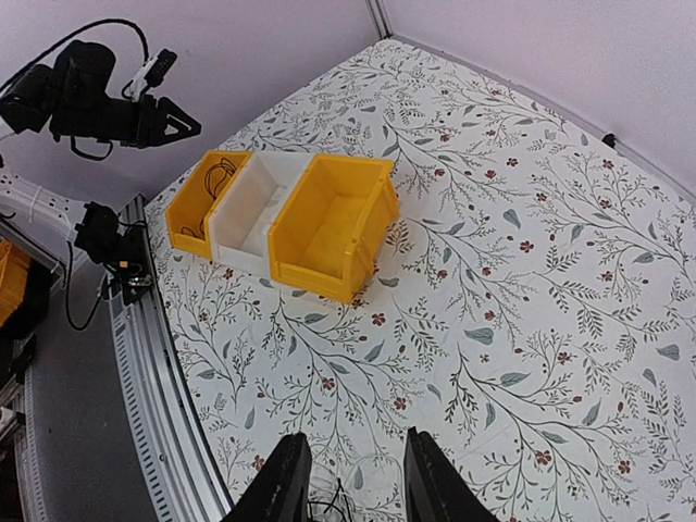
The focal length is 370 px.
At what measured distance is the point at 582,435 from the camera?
290mm

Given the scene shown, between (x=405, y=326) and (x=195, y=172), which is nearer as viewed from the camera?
(x=405, y=326)

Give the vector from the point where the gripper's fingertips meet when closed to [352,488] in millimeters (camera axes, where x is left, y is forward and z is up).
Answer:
(-2, 248, -191)

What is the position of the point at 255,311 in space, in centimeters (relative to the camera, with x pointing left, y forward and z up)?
(13.1, 50.0, -7.3)

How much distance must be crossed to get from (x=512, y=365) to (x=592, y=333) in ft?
0.320

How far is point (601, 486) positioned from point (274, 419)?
37.1 cm

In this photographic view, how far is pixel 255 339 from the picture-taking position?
1.565ft

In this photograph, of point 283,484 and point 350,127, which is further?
point 350,127

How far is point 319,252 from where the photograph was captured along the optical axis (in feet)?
1.671

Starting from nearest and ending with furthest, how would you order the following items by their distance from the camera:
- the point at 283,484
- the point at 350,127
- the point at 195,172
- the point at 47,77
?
the point at 283,484
the point at 47,77
the point at 195,172
the point at 350,127

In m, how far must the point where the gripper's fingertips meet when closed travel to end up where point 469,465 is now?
0.296

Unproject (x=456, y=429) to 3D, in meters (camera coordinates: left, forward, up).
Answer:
(-0.109, 0.342, -0.174)

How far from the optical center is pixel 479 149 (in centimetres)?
51.6

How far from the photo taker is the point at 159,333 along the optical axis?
1.779 ft

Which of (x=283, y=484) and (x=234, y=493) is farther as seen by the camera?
(x=234, y=493)

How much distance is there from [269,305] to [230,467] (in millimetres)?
224

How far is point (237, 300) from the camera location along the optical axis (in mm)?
521

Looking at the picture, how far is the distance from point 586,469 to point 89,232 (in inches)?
30.19

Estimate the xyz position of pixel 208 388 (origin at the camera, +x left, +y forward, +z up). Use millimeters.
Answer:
(193, 461, -177)

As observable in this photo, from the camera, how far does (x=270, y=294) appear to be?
0.508 m

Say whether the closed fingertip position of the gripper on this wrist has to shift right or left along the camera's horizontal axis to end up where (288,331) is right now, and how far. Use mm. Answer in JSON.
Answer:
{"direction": "left", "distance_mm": 79}

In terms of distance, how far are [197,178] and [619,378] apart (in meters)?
0.676

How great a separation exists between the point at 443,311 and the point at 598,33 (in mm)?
435

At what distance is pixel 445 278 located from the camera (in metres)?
0.431

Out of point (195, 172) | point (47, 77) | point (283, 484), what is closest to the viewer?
point (283, 484)

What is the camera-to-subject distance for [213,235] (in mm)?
515

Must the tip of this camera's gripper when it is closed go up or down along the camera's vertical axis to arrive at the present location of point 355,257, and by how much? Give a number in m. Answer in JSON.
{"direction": "up", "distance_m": 0.054}
